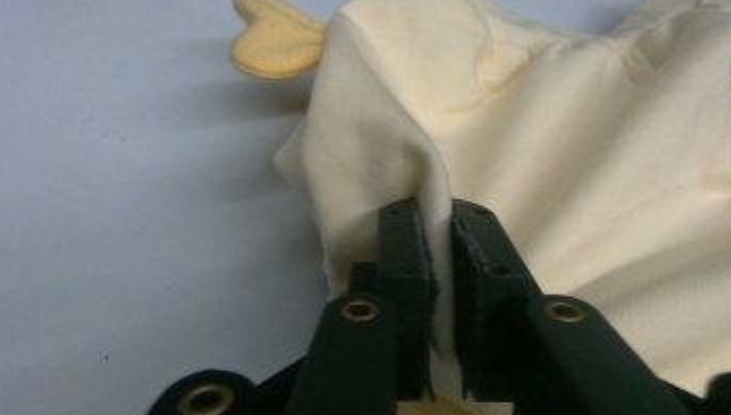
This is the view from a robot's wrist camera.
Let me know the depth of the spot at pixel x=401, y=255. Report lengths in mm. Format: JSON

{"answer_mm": 84}

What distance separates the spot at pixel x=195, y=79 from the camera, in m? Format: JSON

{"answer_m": 0.167}

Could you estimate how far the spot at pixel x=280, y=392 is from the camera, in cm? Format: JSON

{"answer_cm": 6.5}

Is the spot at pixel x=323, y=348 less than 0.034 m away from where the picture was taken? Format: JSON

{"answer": false}

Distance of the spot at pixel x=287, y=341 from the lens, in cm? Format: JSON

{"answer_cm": 12.5}

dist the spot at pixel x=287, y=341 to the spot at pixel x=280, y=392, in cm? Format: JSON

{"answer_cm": 6.2}

